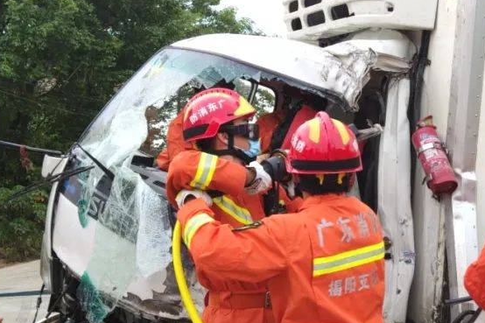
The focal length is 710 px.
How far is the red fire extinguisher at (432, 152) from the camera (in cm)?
334.6
